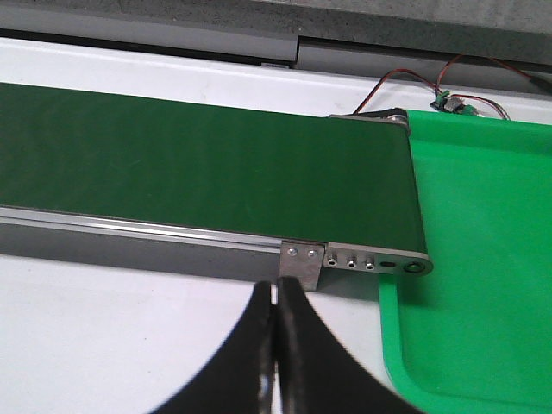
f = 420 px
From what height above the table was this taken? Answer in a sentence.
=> It's 32.7 cm up.
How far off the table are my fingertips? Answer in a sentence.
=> I'd estimate 21.8 cm.
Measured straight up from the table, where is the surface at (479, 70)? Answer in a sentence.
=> Its height is 2.3 cm.
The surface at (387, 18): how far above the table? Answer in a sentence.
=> Its height is 8.6 cm.
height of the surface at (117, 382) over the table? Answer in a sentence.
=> Its height is 0.0 cm.
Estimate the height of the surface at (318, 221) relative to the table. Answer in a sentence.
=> It's 6.8 cm up.
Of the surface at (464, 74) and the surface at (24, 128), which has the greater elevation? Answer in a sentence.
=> It's the surface at (24, 128).
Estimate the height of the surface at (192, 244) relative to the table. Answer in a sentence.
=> Its height is 5.1 cm.
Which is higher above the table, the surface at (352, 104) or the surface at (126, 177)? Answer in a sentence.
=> It's the surface at (126, 177).
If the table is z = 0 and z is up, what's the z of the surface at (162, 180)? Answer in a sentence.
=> Its height is 6.8 cm.
